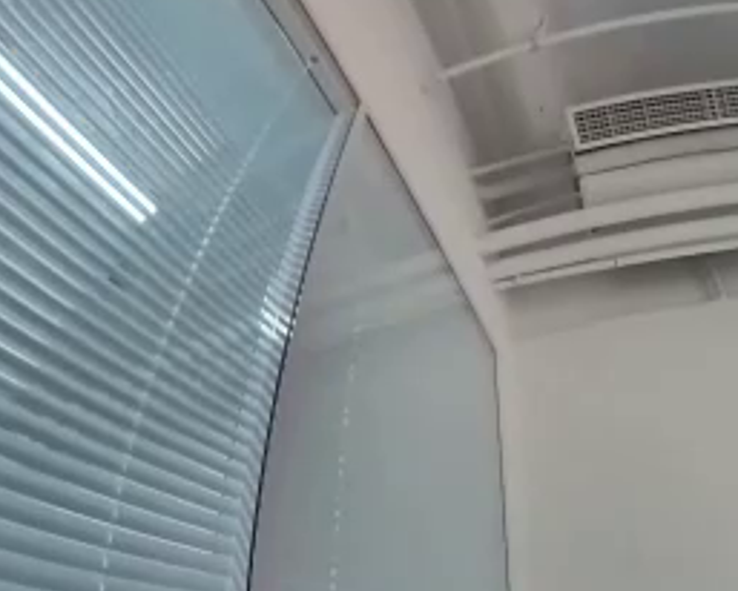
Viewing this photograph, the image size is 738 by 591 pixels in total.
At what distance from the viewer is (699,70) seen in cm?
181.5

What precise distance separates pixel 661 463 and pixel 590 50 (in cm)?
196.1

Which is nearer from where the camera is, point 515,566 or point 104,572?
point 104,572

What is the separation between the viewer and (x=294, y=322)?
0.717 m

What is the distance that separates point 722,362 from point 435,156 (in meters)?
1.583

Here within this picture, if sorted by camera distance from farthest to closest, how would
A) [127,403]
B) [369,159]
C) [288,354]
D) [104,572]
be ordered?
[369,159]
[288,354]
[127,403]
[104,572]

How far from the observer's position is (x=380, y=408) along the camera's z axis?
0.888 metres

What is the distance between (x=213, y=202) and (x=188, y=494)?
393 millimetres

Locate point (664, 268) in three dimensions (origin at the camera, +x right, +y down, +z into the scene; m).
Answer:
(1.551, -0.239, 2.049)

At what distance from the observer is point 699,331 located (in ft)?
5.723

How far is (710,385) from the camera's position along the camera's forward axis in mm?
1556

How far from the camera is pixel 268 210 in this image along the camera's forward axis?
2.459ft

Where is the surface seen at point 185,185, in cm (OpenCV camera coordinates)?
(-24.2, -15.2, 60.3)

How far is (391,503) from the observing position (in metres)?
0.804

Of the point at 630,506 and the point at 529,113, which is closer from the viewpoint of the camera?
the point at 630,506

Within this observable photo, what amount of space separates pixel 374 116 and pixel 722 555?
1.984 meters

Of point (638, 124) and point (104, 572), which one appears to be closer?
point (104, 572)

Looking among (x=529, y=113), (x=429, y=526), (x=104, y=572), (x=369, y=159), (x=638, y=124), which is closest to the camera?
(x=104, y=572)

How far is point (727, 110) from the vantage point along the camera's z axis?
59.61 inches

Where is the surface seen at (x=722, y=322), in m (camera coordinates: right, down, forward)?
(1.709, 0.022, 1.723)

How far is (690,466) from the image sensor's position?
137.8cm

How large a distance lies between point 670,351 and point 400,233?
4.779ft

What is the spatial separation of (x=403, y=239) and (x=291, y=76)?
1.678 ft
